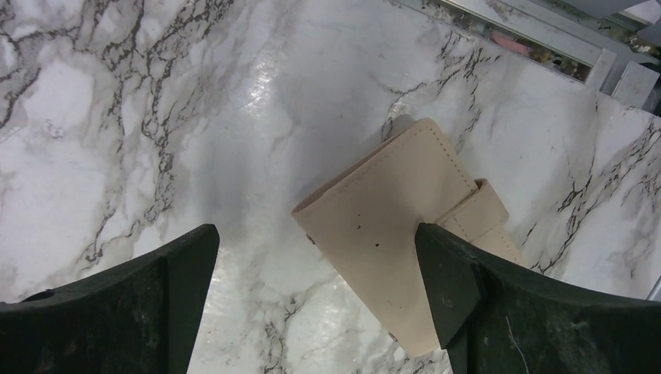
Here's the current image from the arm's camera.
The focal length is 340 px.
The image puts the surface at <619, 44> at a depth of seven inches.
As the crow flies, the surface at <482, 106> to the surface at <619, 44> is four inches.
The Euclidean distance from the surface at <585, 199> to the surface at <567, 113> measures two inches.
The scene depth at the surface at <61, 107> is six inches.
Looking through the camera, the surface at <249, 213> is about seven inches away.
